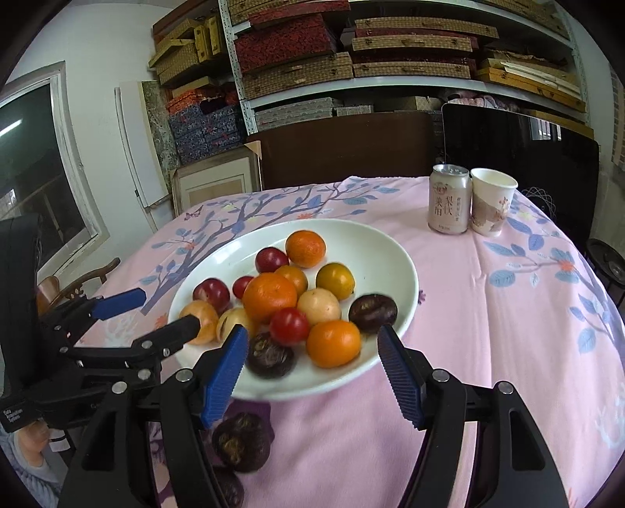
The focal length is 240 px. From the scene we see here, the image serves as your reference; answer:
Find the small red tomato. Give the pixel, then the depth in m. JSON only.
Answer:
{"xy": [289, 325], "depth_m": 0.167}

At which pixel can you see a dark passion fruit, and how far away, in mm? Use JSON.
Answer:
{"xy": [242, 442], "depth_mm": 122}

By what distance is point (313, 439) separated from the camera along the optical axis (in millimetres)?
138

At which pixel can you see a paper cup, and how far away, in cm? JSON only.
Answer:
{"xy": [491, 201], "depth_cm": 24.7}

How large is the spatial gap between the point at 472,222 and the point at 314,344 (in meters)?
0.30

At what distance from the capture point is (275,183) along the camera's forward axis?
3.780 feet

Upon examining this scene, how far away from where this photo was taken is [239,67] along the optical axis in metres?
0.84

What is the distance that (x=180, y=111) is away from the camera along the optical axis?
1.11 meters

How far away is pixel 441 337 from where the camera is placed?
18.3 cm

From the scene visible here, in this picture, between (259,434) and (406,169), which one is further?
(406,169)

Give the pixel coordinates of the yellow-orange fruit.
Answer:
(203, 319)

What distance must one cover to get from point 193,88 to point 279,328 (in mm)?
1625

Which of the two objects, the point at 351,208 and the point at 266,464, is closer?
the point at 266,464

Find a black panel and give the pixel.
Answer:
[520,164]

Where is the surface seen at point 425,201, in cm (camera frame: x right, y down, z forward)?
(20.4, -12.0, 39.7)

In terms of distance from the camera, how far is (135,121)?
927 millimetres

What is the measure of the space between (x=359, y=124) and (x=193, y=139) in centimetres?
101.3

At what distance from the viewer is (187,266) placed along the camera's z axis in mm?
361

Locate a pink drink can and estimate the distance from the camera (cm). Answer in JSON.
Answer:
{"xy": [448, 198], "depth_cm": 27.6}

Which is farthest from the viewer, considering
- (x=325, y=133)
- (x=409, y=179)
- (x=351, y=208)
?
(x=325, y=133)

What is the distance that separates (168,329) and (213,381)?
7.5 centimetres

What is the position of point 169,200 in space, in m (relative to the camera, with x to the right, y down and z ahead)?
(-0.953, -0.436, 1.335)

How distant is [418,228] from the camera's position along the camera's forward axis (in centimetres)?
33.3
